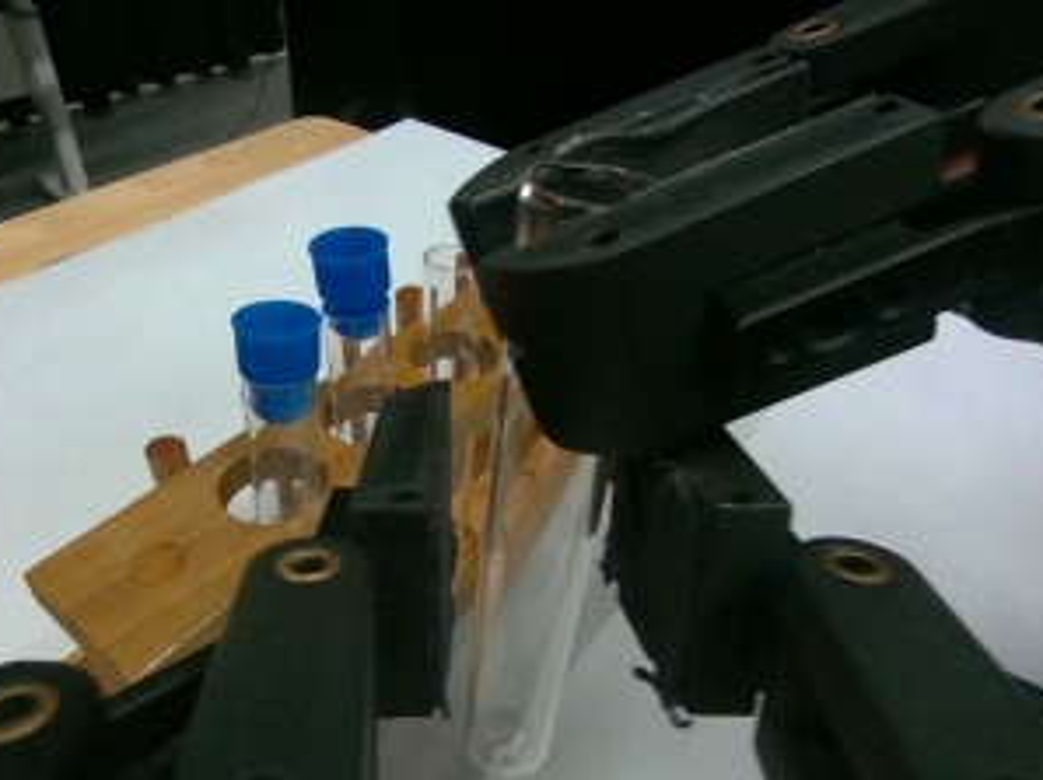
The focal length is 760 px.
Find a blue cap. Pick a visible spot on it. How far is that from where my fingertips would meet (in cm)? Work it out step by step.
Where the fingertips would meet: pixel (530, 471), depth ≈ 11.4 cm
Blue cap: pixel (278, 323), depth ≈ 14.1 cm
Forward = object depth − fingertip depth = 14.1 − 11.4 = 2.7 cm
Right of the fingertips ≈ -4.4 cm
Down from the fingertips ≈ -2.6 cm
Straight-line distance = √(forward² + right² + down²) = √(2.7² + (-4.4)² + (-2.6)²) = 5.8 cm
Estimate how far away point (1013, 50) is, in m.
0.097
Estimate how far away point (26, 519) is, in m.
0.256
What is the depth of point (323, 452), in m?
0.167
